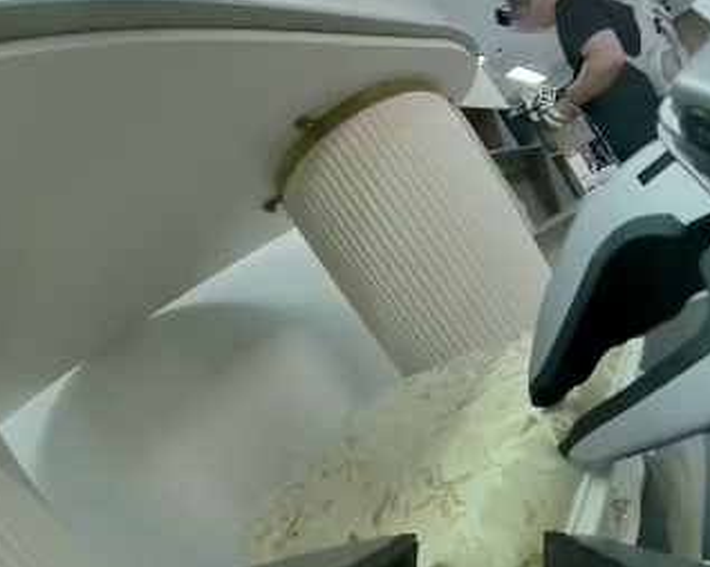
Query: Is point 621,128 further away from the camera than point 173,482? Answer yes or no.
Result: yes
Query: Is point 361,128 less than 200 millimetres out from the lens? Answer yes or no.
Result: no
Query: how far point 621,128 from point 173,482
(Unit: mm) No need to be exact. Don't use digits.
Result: one thousand five hundred thirty-eight millimetres
